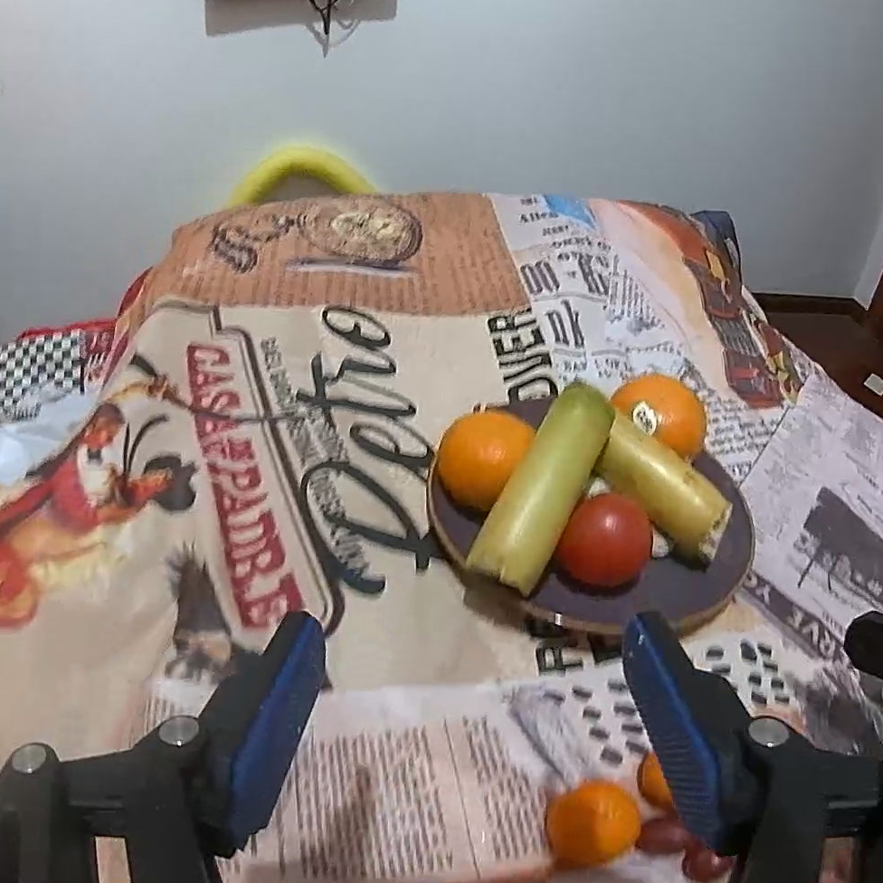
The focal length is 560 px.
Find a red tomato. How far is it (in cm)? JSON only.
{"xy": [602, 549], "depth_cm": 25.9}
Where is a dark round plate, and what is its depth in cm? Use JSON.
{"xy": [688, 594], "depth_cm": 27.5}
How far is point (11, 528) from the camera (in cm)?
23.0
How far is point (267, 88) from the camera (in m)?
0.94
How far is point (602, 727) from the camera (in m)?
0.23
